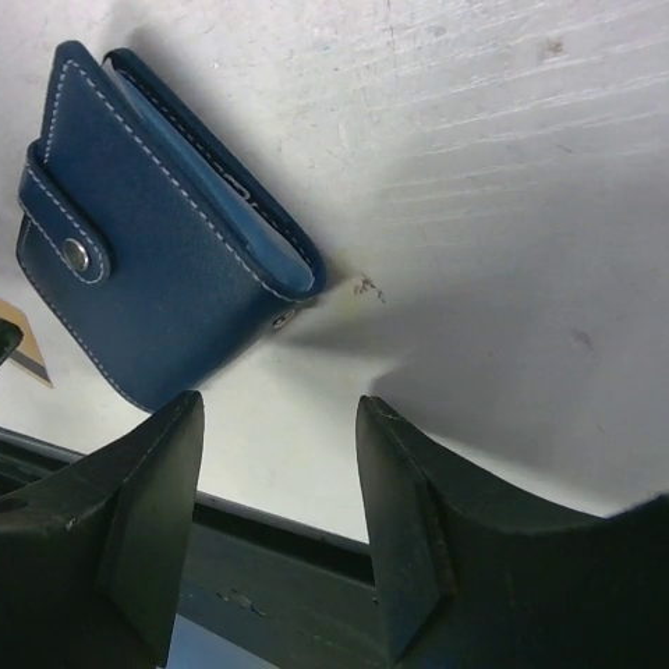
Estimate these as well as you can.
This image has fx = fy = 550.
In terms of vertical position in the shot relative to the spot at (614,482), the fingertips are further up.
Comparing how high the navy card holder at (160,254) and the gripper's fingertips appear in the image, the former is higher.
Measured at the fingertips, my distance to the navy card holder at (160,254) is 50 mm.
